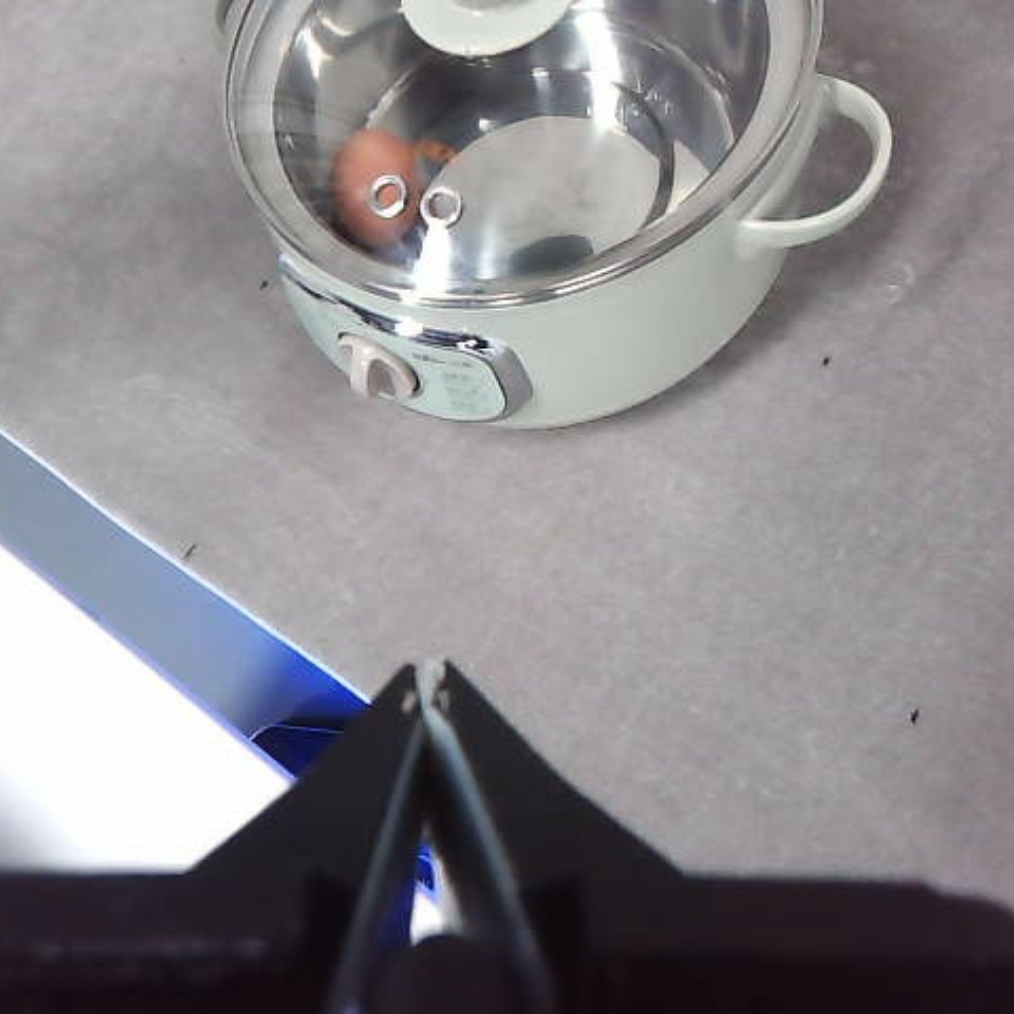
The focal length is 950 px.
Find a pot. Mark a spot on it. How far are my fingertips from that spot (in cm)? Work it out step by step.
Where the fingertips would meet: at (427, 687), depth ≈ 13.4 cm
Pot: at (581, 339), depth ≈ 37.2 cm
Forward = object depth - fingertip depth = 37.2 - 13.4 = 23.8 cm
Right of the fingertips ≈ 6.0 cm
Down from the fingertips ≈ -9.0 cm
Straight-line distance = √(forward² + right² + down²) = √(23.8² + 6.0² + (-9.0)²) = 26.1 cm
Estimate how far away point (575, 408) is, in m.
0.426
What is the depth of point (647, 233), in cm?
34.7
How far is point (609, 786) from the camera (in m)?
0.416
